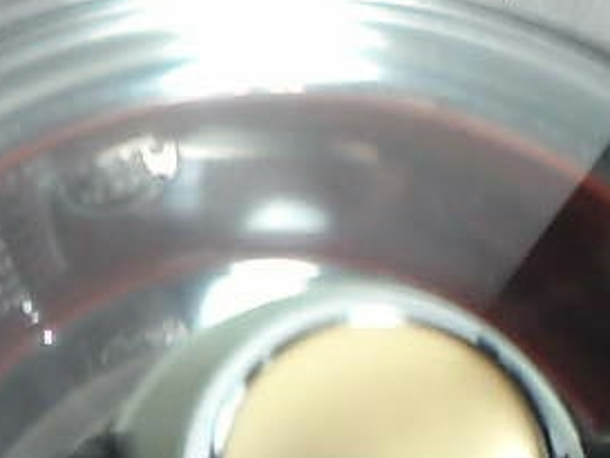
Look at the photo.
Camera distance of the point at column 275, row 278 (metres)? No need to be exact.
0.24 metres.
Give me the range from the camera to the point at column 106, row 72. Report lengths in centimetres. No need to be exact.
21 centimetres.
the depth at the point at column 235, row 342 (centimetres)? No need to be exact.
13 centimetres.
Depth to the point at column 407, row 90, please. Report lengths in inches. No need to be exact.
9 inches.
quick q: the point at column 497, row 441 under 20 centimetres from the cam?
Yes.
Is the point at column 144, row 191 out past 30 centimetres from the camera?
No.
